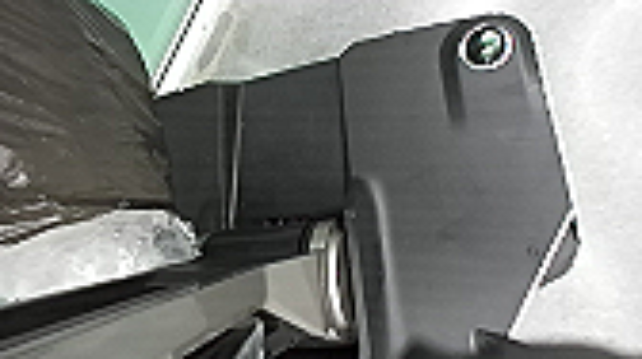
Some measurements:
The distance from the camera to point <105, 322> comes out to 6.2 inches.
The distance from the camera to point <525, 231> comes out to 14.1 inches.
Measured in 3D, the distance from point <376, 299> to point <624, 204> is 20.2 inches.
The scene depth at point <624, 204> is 23.0 inches.
Ranking point <376, 299> and point <636, 51> by depth, the farther comes out as point <636, 51>.
